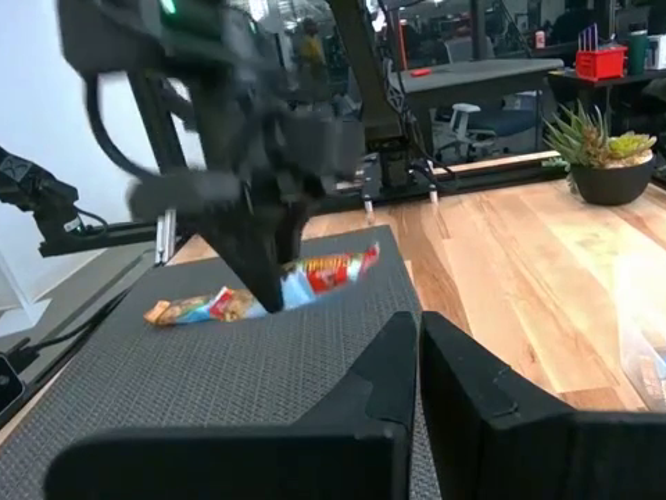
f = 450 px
* **further back: the spot at (49, 356) or the spot at (525, 315):** the spot at (49, 356)
* **camera-to-mat at (323, 339) distance:** 16 inches
* **direct distance the mat at (323, 339)–the spot at (364, 299):** 3 inches
* **line length the spot at (347, 195) to the spot at (572, 24):** 130 inches
* **the spot at (347, 195) observed depth:** 31 inches
